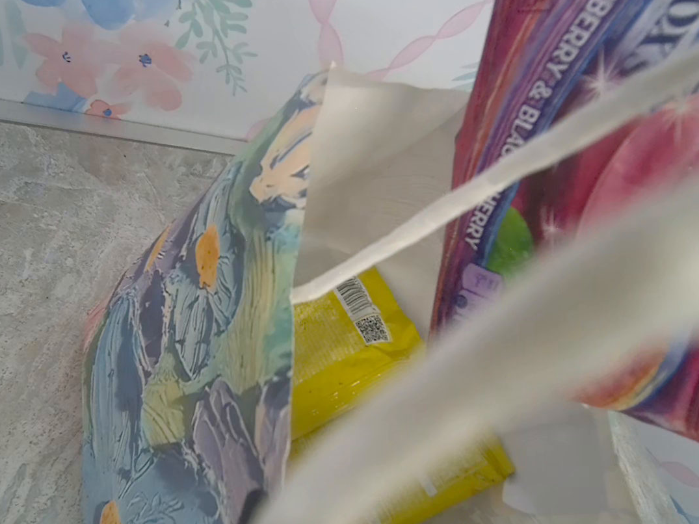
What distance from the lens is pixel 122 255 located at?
347 mm

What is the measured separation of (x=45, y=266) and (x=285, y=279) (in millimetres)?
303

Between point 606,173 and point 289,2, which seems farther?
point 289,2

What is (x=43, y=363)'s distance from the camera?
10.95 inches

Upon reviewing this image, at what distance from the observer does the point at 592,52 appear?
0.118 m

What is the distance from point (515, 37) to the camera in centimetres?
12.6

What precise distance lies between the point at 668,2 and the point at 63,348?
351mm

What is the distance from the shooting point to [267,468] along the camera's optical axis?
0.090m

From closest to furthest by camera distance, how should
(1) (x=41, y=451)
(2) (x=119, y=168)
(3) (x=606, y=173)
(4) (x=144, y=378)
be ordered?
1. (3) (x=606, y=173)
2. (4) (x=144, y=378)
3. (1) (x=41, y=451)
4. (2) (x=119, y=168)

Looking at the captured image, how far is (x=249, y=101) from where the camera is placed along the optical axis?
478mm

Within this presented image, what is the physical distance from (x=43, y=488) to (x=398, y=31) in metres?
0.498

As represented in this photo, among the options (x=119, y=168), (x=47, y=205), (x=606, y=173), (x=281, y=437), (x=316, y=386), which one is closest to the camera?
(x=281, y=437)

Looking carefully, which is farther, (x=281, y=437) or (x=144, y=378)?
(x=144, y=378)

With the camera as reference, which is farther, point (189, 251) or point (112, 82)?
point (112, 82)

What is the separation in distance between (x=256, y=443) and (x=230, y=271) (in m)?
0.042

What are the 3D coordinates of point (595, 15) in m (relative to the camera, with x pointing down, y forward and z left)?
(-0.056, 0.117, -0.058)

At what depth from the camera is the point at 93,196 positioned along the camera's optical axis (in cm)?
35.3

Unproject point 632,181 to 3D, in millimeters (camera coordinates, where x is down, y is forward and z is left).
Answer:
(-18, 117, -66)

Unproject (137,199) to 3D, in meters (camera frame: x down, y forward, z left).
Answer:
(-0.055, 0.379, 0.199)

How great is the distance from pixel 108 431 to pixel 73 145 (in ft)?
0.975

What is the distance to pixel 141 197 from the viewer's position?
382 millimetres

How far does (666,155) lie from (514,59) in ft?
0.137

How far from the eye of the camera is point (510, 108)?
0.129m
